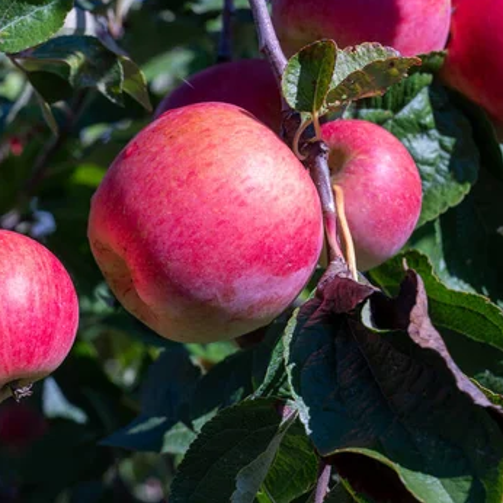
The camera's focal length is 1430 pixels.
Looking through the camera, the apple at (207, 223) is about 44.3 cm away.
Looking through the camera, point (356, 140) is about 49.6 cm away.
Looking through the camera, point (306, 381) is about 43.0 cm away.
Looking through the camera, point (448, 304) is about 47.0 cm away.
